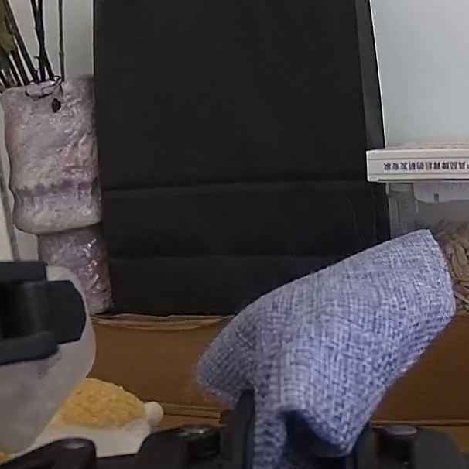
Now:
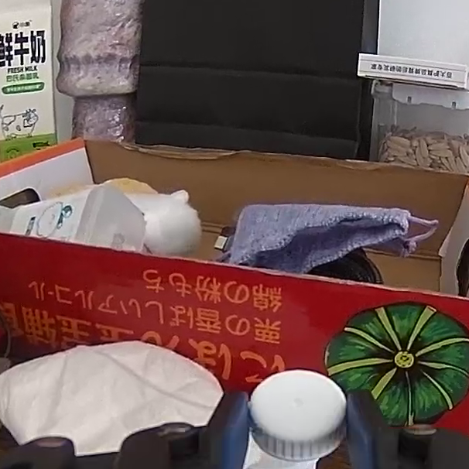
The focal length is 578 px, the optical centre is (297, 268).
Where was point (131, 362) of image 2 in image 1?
out of view
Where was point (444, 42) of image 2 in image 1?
[462, 110]
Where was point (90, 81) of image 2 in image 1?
[47, 216]
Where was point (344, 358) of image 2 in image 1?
out of view
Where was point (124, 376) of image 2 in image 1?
out of view
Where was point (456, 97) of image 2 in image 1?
out of view
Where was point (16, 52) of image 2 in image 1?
out of view
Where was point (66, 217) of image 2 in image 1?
out of view
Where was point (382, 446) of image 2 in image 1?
on the gripper
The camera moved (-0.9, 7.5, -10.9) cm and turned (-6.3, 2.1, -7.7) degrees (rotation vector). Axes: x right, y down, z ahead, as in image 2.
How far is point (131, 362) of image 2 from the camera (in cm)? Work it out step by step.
In image 1: out of view, so can't triangulate
Depth by eye: about 22.9 cm
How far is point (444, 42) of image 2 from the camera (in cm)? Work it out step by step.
In image 1: (462, 110)
Lens distortion: too large to triangulate
Depth by eye: about 61.7 cm
